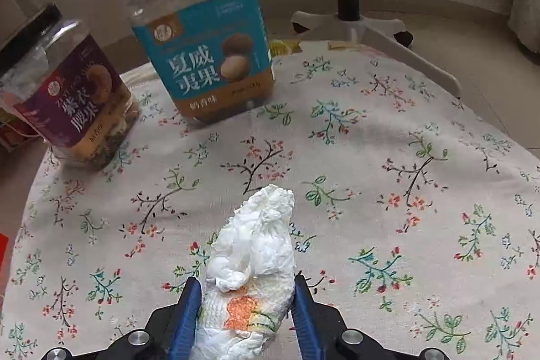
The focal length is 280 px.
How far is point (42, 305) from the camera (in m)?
0.199
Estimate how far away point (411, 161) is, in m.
0.184
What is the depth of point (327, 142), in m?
0.207
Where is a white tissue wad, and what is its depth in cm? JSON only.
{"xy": [251, 267], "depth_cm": 10.4}
